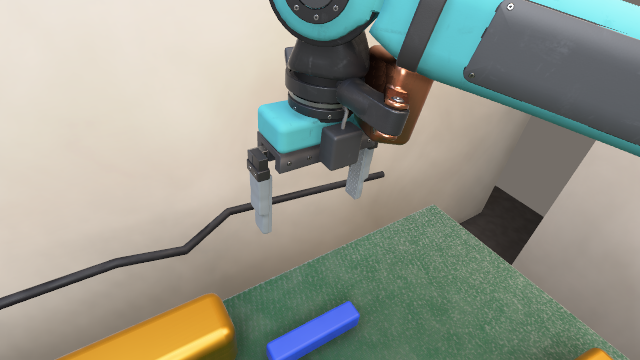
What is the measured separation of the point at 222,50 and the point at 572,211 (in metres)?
1.20

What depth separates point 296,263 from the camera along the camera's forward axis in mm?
1162

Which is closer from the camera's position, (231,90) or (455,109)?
(231,90)

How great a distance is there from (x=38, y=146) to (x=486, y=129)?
4.583 ft

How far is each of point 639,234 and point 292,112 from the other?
4.012 feet

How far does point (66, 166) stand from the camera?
58.9 centimetres

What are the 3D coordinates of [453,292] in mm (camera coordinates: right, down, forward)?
(227, 191, 588)

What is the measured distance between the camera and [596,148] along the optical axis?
1.05 meters

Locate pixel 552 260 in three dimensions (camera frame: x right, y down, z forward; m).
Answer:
(0.847, 0.293, 1.259)

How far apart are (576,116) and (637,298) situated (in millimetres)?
1239

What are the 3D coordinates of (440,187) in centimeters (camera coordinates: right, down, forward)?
(50.4, 3.1, 144.7)

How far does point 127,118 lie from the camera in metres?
0.60

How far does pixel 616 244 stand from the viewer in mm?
1075

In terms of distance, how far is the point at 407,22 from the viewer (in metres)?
0.23

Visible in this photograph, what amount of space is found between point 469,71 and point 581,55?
61 mm

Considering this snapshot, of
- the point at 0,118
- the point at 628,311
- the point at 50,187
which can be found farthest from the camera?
the point at 628,311

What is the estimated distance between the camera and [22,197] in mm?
578

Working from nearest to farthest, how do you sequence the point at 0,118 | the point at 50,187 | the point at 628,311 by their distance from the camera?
the point at 0,118 < the point at 50,187 < the point at 628,311

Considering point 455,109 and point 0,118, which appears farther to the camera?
point 455,109

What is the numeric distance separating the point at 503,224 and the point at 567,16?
1.88 m

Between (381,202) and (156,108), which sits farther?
(381,202)

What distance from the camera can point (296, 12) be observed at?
0.771 feet

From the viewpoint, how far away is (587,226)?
3.707 feet
